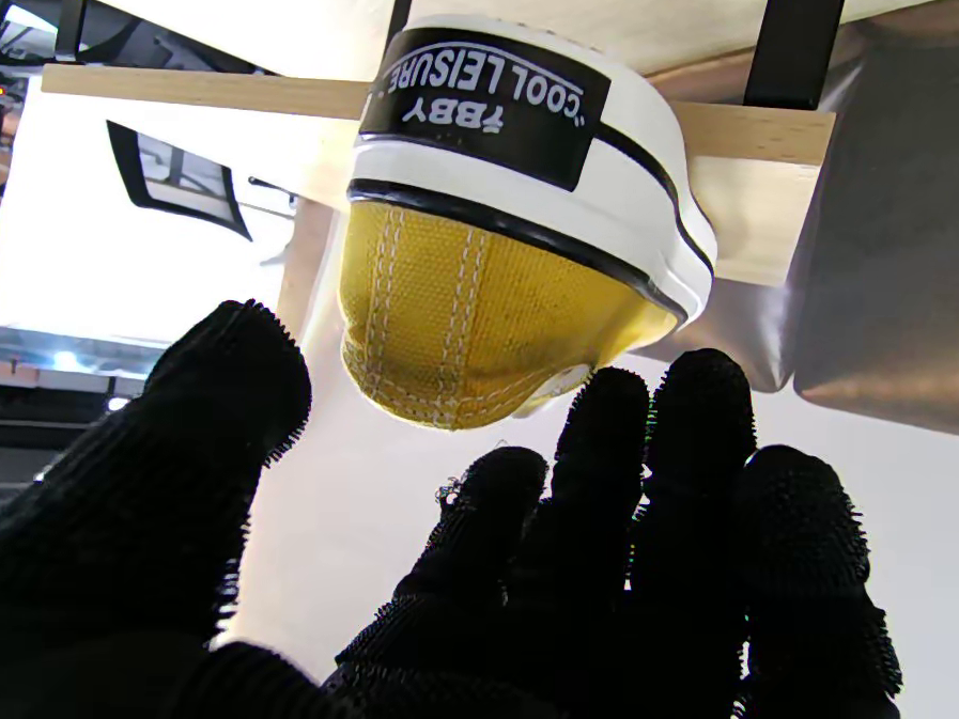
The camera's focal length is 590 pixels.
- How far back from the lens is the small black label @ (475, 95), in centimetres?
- 9.4 centimetres
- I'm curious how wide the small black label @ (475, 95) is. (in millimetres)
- 20 millimetres
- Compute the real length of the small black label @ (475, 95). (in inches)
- 1.5 inches
